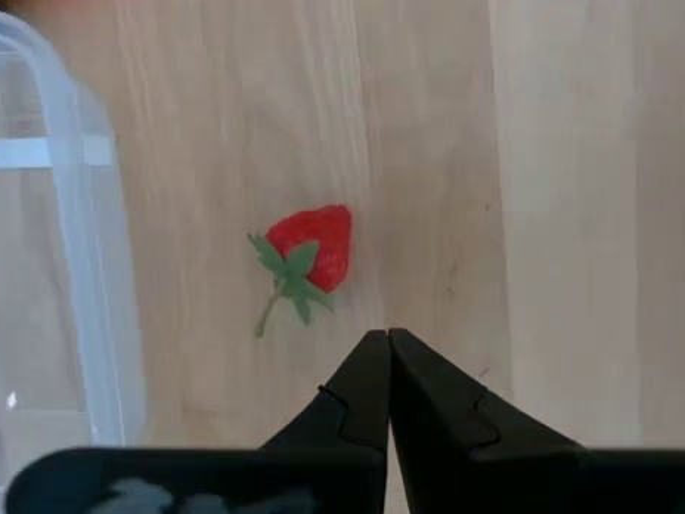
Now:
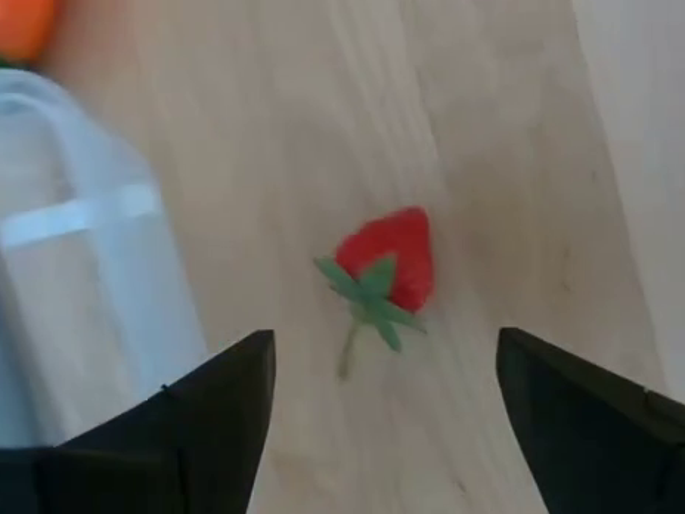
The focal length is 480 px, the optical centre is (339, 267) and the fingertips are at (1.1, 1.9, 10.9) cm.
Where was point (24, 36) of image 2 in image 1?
out of view
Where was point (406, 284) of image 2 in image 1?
[324, 269]
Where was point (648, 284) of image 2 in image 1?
[512, 299]
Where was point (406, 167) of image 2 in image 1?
[341, 167]
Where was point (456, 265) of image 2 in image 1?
[368, 257]
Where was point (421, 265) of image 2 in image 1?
[339, 255]
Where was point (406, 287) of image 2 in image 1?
[324, 271]
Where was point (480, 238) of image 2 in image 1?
[391, 239]
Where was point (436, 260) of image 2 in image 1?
[352, 251]
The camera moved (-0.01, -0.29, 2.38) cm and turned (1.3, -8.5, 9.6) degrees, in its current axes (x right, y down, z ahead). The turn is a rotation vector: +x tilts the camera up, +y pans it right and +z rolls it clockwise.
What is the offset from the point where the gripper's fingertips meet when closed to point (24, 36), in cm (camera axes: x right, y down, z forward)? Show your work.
Match in image 1: out of view, so can't triangulate
Depth ≈ 16.0 cm
Right of the camera = (x - centre x) * depth / focal length = (24 - 339) * 16.0 / 480 = -10.5 cm
Down from the camera = (y - centre y) * depth / focal length = (36 - 267) * 16.0 / 480 = -7.7 cm
Offset = (right, down, depth) - fingertips = (-10.5, -7.7, 16.0) - (1.1, 1.9, 10.9) = (-11.6, -9.6, 5.1) cm
Between the fingers? no
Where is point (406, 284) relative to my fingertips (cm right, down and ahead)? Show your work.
Match in image 1: (324, 269)
Lens distortion: small
Without the rotation = (324, 269) rotated by (-1.3, 8.5, -9.6) degrees = (397, 276)
Shift in x = 397 - 406 = -9 px, too small to triangulate
Depth ≈ 14.1 cm
Right of the camera = (x - centre x) * depth / focal length = (406 - 339) * 14.1 / 480 = 2.0 cm
Down from the camera = (y - centre y) * depth / focal length = (284 - 267) * 14.1 / 480 = 0.5 cm
Offset = (right, down, depth) - fingertips = (2.0, 0.5, 14.1) - (1.1, 1.9, 10.9) = (0.9, -1.4, 3.2) cm
Between the fingers? no
